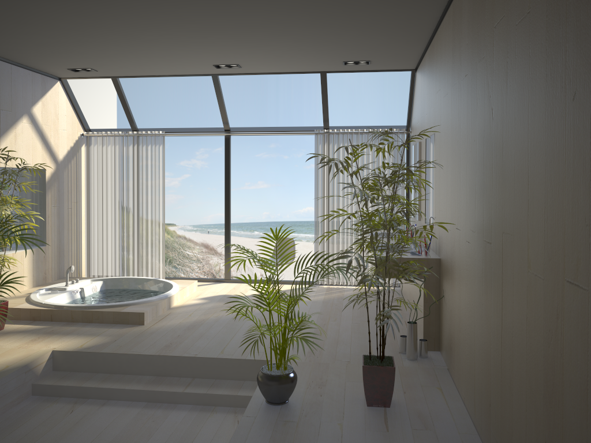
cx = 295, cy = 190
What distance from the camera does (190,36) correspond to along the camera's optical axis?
15.5ft

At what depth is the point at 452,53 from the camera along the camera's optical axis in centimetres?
373

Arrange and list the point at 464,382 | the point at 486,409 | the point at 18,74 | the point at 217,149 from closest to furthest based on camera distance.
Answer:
the point at 486,409, the point at 464,382, the point at 18,74, the point at 217,149

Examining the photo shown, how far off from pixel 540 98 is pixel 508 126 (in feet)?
1.34

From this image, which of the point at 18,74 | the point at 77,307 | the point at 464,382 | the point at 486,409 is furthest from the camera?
the point at 18,74

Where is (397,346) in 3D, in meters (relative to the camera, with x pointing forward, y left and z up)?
(4.35, -0.87, -1.33)

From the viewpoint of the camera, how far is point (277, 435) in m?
2.82

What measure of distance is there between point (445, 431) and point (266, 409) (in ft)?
3.47

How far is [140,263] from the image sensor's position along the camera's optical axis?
717 cm

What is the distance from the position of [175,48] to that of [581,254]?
4.51m

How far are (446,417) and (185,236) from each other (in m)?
14.5

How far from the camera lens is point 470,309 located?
3089mm

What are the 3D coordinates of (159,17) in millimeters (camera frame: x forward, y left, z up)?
(4191, 1115, 1427)

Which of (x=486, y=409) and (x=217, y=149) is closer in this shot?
(x=486, y=409)

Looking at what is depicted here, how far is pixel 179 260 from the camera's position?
1679cm

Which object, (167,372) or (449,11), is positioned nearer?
(449,11)

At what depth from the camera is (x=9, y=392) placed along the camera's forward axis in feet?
12.2

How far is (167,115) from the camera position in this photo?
54.3 ft

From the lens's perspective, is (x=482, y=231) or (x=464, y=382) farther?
(x=464, y=382)

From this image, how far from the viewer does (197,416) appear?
363cm

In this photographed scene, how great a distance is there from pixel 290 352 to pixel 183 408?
0.94 meters

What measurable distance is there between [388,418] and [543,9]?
2.35 metres

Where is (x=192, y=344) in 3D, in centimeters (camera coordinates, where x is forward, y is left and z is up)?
(440, 89, -132)
